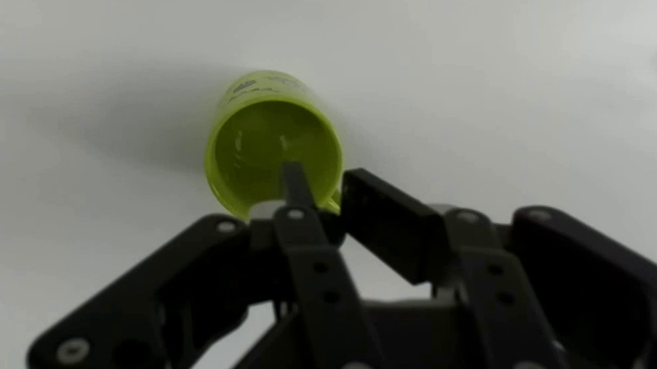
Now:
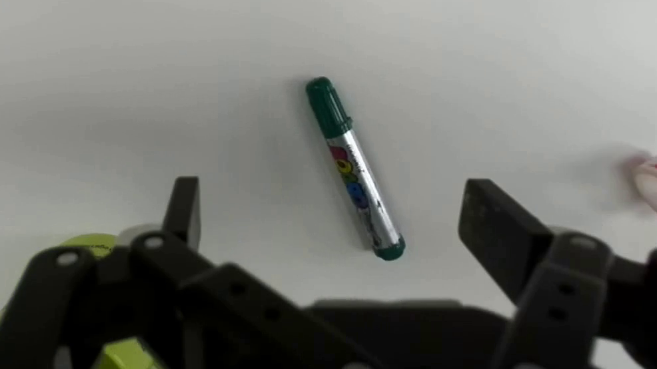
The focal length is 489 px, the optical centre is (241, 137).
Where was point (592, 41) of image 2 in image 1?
out of view
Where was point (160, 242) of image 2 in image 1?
on the gripper
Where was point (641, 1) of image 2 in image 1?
out of view
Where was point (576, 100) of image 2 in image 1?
out of view
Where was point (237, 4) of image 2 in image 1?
out of view
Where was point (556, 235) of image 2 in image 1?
on the gripper
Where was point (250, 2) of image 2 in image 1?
out of view
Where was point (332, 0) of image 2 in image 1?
out of view
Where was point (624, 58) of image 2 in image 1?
out of view
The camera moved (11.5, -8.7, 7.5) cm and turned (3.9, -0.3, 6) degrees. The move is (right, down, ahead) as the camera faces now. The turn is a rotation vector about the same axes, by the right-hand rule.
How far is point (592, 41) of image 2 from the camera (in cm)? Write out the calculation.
In image 1: out of view, so can't triangulate
Depth by eye ≈ 27.9 cm
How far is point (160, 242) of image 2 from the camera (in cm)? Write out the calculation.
In image 1: it moves with the camera, so can't triangulate
Depth by eye ≈ 11.6 cm
